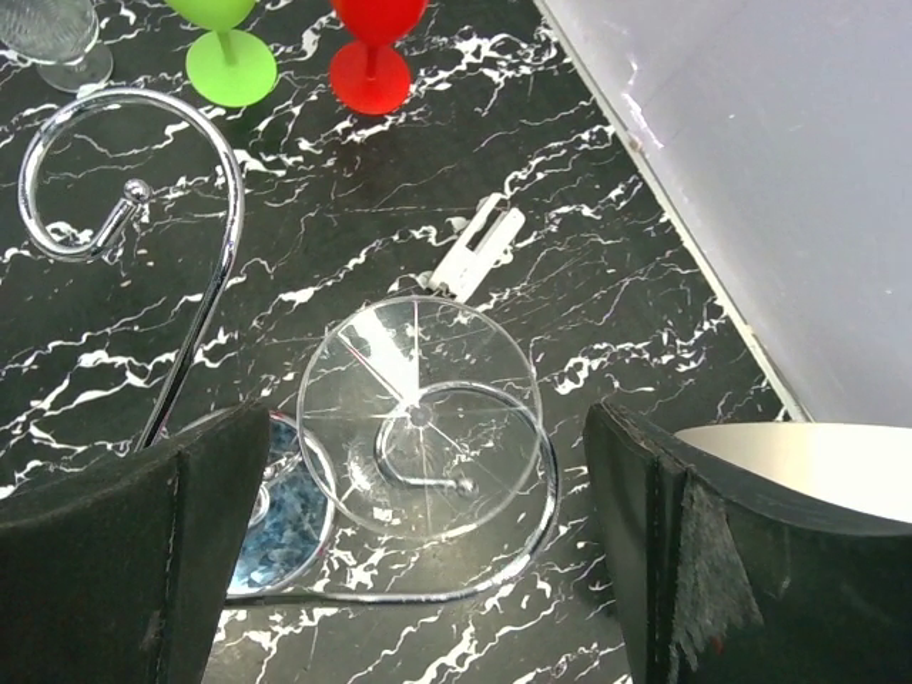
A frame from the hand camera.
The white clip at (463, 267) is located 34 cm from the end effector's fingertips.
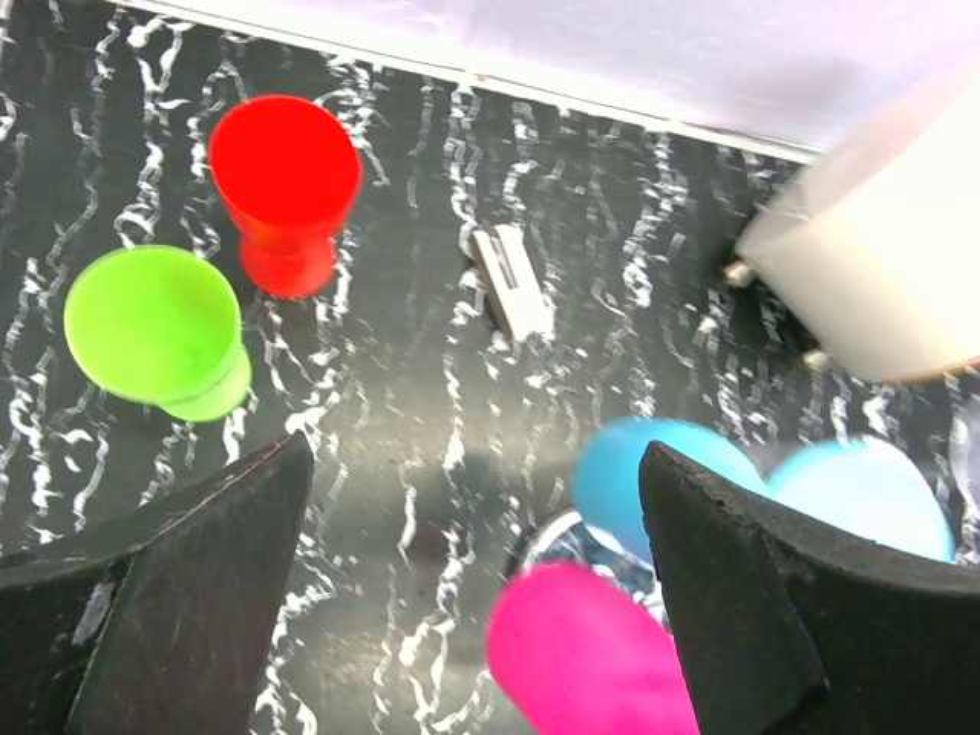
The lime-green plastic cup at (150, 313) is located 26 cm from the end effector's fingertips.
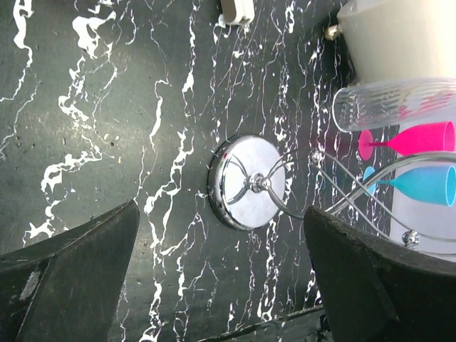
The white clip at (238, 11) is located 32 cm from the end effector's fingertips.
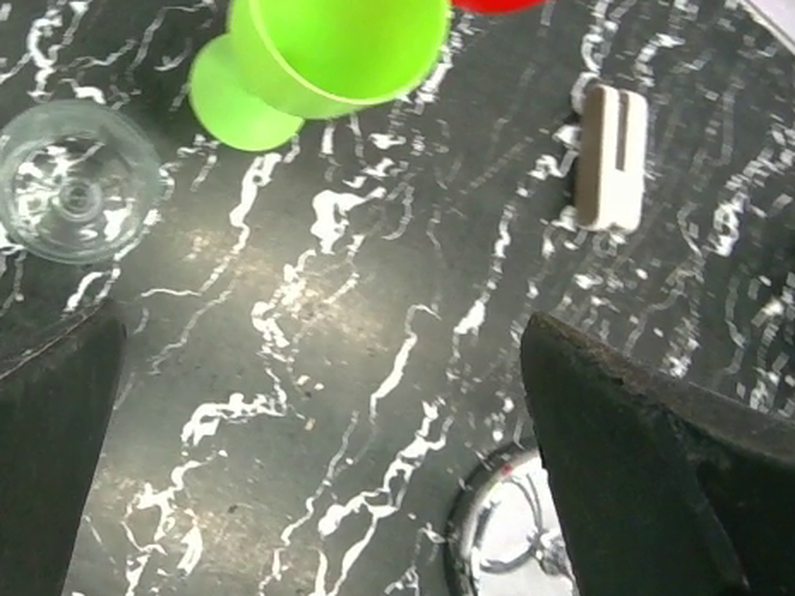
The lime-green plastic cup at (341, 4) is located 21 cm from the end effector's fingertips.
